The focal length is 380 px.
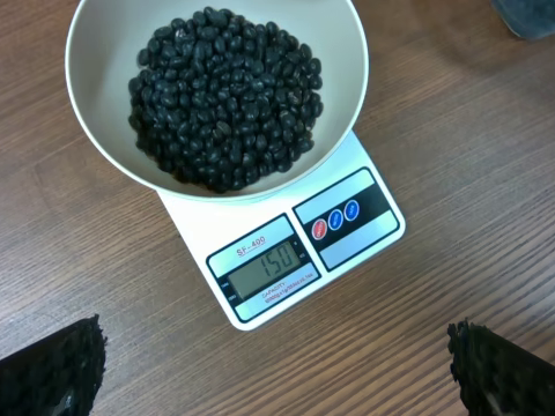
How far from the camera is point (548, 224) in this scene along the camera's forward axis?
311mm

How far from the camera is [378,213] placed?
0.29 m

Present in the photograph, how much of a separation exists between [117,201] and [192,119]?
0.324 ft

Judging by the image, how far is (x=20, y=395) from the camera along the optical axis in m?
0.07

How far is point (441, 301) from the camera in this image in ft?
0.97

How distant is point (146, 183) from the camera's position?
0.19m

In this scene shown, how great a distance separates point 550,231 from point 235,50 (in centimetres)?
29.7

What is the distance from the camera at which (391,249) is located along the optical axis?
0.987ft

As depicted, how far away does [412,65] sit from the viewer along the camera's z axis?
12.93 inches

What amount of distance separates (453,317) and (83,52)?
0.32 metres

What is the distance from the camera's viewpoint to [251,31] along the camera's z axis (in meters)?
0.27

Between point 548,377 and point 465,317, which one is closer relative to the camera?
point 548,377

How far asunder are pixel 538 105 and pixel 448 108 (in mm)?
86

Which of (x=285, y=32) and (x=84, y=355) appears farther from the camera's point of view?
(x=285, y=32)

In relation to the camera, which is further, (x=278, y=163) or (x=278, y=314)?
(x=278, y=314)

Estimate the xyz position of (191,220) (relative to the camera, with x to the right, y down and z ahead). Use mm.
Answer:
(-62, 9, 273)

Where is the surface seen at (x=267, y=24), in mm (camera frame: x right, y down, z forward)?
(-7, -133, 272)

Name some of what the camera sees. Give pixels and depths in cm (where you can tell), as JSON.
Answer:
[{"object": "white scale", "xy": [365, 236], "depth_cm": 28.4}, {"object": "white bowl", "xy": [89, 116], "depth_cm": 20.7}, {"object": "clear tub", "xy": [546, 14]}]
